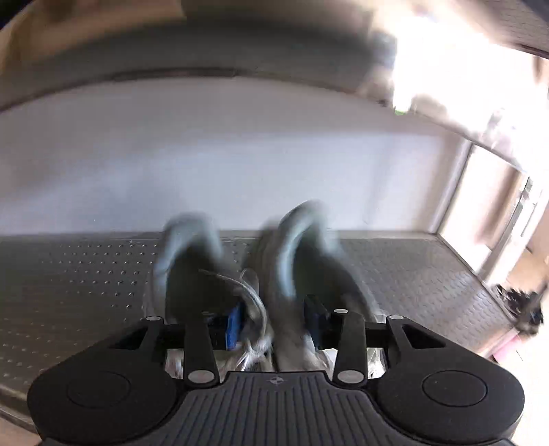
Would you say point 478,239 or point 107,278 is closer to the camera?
point 107,278

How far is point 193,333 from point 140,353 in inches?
0.77

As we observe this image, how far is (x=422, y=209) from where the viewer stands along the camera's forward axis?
0.471 metres

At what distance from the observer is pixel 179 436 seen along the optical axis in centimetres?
3.5

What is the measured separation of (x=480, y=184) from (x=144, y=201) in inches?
28.65

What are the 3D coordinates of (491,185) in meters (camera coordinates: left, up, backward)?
(-0.574, 0.141, -0.496)

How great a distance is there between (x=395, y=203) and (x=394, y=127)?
149mm

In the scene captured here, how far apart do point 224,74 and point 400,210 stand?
0.394 meters

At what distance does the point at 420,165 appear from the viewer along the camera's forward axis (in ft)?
1.342

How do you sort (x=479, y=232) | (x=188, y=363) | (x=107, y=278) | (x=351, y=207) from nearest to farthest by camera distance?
(x=188, y=363), (x=107, y=278), (x=351, y=207), (x=479, y=232)

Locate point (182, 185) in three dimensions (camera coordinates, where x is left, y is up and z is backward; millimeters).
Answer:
(138, 75, -346)

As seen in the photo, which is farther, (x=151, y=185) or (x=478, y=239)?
(x=478, y=239)

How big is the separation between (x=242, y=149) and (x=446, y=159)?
399 mm

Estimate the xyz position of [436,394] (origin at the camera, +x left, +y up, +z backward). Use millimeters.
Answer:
(-37, -37, -42)

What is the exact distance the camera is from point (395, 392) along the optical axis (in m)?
0.047

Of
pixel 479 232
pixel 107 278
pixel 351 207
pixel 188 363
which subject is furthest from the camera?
pixel 479 232

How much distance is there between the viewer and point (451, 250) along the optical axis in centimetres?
46.6

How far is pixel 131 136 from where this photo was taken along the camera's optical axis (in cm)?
28.9

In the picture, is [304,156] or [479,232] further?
[479,232]

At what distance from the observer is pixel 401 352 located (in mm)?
63

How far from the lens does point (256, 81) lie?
0.934ft

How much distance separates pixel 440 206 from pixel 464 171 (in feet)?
0.333

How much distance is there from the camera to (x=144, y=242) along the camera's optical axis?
0.349m
